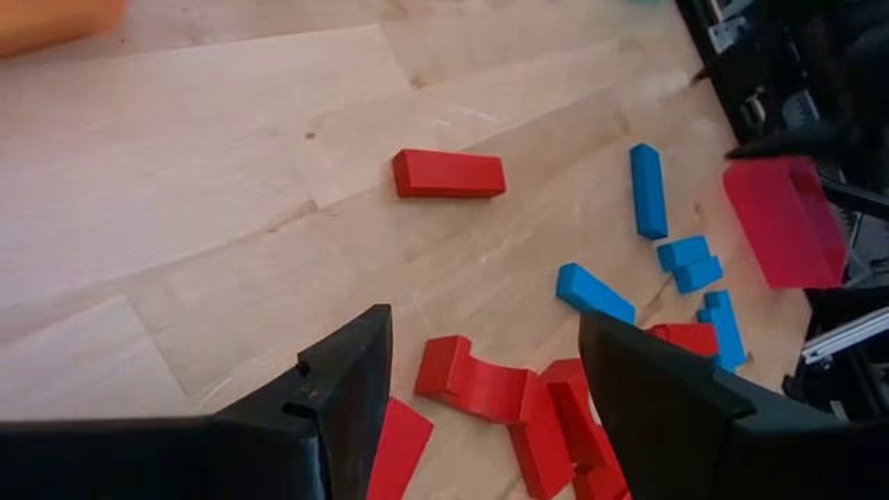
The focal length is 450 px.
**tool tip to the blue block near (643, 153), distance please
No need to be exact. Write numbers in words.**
three hundred eighty-eight millimetres

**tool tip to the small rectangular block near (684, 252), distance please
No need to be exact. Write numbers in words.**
three hundred ninety-one millimetres

